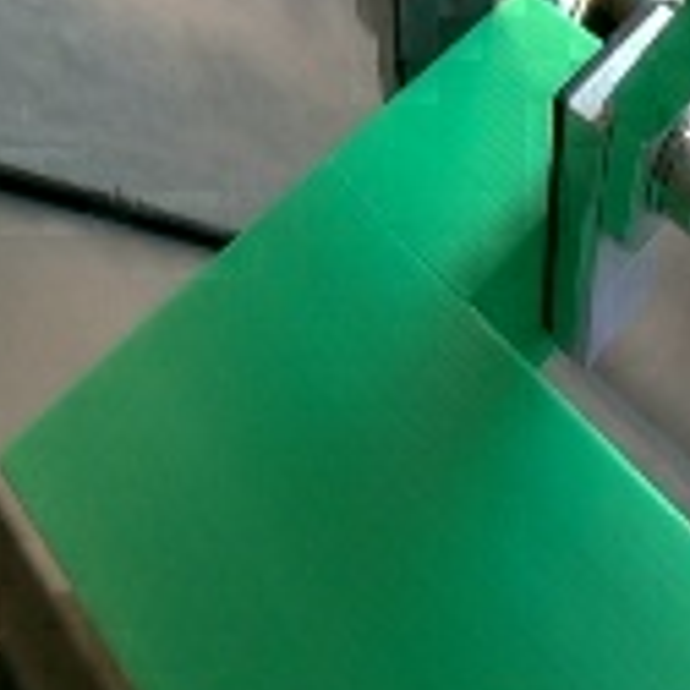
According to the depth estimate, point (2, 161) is 273 mm from the camera.
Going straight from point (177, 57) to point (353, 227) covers 239 mm.
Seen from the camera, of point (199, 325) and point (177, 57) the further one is point (177, 57).
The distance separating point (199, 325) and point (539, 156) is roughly 51 mm.
